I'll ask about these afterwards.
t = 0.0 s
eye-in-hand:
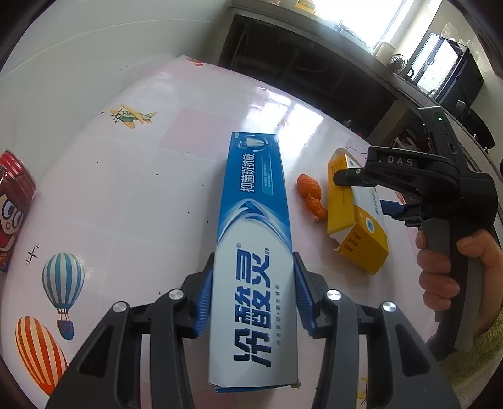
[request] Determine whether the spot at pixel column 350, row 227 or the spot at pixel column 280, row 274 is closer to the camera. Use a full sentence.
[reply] In the depth comparison of the spot at pixel column 350, row 227 and the spot at pixel column 280, row 274, the closer one is the spot at pixel column 280, row 274.
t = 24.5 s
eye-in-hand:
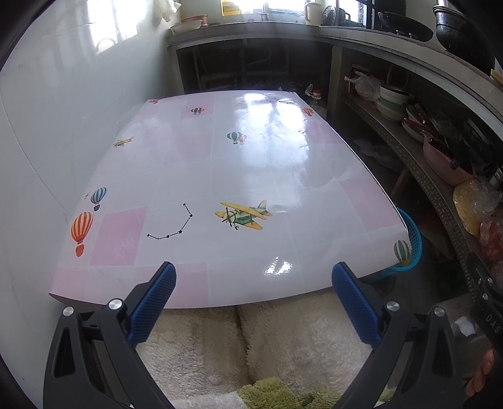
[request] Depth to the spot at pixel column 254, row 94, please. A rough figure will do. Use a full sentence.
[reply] The camera's distance to the spot at pixel column 254, row 94 comes out to 20 inches.
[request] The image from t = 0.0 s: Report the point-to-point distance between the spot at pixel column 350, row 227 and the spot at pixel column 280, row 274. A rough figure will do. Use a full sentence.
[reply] The spot at pixel column 280, row 274 lies at a distance from the spot at pixel column 350, row 227 of about 3 inches.
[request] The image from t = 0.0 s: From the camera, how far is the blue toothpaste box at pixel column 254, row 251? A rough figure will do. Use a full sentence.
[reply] The range from the camera to the blue toothpaste box at pixel column 254, row 251 is 4 inches.
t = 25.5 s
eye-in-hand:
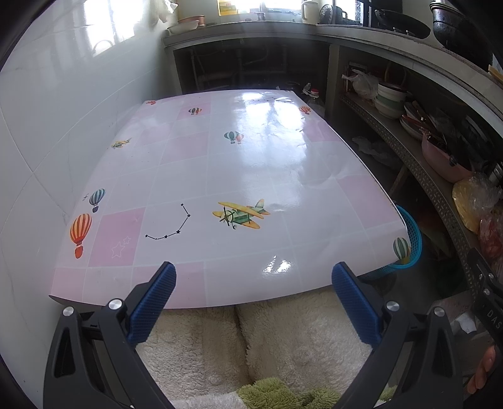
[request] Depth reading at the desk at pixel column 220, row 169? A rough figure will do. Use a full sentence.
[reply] The distance from the camera to the desk at pixel column 220, row 169 is 11 inches.
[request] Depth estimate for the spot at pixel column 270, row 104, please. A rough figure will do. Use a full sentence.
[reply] Looking through the camera, the spot at pixel column 270, row 104 is about 18 inches away.
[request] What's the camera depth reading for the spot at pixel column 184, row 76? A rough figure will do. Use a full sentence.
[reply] The z-distance from the camera to the spot at pixel column 184, row 76 is 41 inches.
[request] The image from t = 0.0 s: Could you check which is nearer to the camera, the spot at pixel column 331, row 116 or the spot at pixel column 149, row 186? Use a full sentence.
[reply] For the spot at pixel column 331, row 116 versus the spot at pixel column 149, row 186, closer to the camera is the spot at pixel column 149, row 186.
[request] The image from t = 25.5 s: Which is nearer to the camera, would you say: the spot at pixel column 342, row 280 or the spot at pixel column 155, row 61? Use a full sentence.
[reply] Of the spot at pixel column 342, row 280 and the spot at pixel column 155, row 61, the lower depth value goes to the spot at pixel column 342, row 280.
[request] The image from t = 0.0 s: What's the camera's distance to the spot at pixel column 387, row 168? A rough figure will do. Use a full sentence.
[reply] Looking through the camera, the spot at pixel column 387, row 168 is about 6 inches away.
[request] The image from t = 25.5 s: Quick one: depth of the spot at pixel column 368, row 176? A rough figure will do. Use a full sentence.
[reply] The camera is separated from the spot at pixel column 368, row 176 by 10 inches.
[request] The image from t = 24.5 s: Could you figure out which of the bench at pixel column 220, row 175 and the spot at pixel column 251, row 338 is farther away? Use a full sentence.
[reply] Ranking the bench at pixel column 220, row 175 and the spot at pixel column 251, row 338 by depth, the farther comes out as the bench at pixel column 220, row 175.
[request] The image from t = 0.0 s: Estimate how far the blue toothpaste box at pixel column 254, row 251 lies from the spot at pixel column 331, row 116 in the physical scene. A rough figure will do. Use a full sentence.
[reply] The distance from the spot at pixel column 331, row 116 to the blue toothpaste box at pixel column 254, row 251 is 45 inches.
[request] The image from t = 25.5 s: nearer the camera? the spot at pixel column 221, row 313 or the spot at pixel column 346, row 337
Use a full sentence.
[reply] The nearer to the camera, of the spot at pixel column 221, row 313 and the spot at pixel column 346, row 337, is the spot at pixel column 346, row 337.
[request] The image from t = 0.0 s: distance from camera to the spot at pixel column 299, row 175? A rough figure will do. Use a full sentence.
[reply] The z-distance from the camera to the spot at pixel column 299, row 175 is 8 inches.
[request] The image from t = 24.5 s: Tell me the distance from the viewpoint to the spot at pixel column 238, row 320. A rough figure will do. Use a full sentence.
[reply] Measured from the camera, the spot at pixel column 238, row 320 is 9 inches away.
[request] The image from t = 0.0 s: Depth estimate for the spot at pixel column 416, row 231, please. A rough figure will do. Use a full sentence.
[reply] The range from the camera to the spot at pixel column 416, row 231 is 11 inches.
